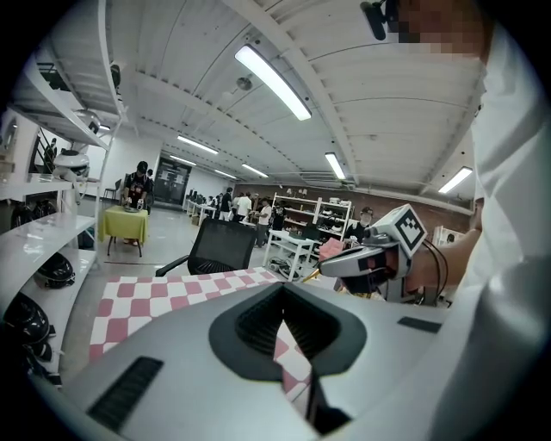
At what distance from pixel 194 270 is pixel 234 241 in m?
0.405

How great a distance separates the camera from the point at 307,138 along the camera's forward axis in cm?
252.3

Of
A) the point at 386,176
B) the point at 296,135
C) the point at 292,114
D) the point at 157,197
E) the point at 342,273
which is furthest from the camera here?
the point at 157,197

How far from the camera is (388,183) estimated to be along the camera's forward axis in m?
3.152

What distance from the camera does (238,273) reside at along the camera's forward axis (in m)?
0.687

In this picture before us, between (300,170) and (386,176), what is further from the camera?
(300,170)

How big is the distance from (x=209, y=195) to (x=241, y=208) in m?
2.272

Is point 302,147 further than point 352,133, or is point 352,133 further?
point 302,147

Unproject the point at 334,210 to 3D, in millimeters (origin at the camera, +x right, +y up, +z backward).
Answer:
(1824, 291, -3952)

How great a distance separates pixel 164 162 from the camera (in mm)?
4218

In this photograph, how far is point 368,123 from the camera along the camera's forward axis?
1541mm

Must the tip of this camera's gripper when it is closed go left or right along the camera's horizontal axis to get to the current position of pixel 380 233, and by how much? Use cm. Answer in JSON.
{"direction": "right", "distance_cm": 18.5}

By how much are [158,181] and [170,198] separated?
891 mm

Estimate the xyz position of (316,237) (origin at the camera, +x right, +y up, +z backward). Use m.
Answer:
(1.208, -0.545, -3.909)

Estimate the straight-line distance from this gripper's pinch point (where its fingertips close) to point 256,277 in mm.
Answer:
653

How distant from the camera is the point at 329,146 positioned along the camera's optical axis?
8.564 ft

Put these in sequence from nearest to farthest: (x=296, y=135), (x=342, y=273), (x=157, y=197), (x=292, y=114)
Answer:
(x=342, y=273) → (x=292, y=114) → (x=296, y=135) → (x=157, y=197)

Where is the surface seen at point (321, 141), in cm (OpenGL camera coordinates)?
(96.1, 169.8, -250.4)

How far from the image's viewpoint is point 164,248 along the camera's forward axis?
206.3 cm

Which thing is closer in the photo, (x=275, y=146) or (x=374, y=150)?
(x=374, y=150)

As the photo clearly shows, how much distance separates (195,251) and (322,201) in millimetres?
3867

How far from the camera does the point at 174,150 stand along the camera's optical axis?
4.134m

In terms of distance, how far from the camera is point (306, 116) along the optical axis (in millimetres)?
1477

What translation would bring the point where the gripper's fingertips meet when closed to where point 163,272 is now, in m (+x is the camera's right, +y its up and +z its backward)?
(-0.686, -0.262, -0.486)

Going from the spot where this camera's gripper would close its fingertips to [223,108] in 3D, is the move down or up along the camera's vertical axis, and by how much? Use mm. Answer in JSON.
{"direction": "up", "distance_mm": 2223}

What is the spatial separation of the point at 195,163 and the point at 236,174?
1.787 meters

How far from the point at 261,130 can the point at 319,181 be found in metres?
2.475
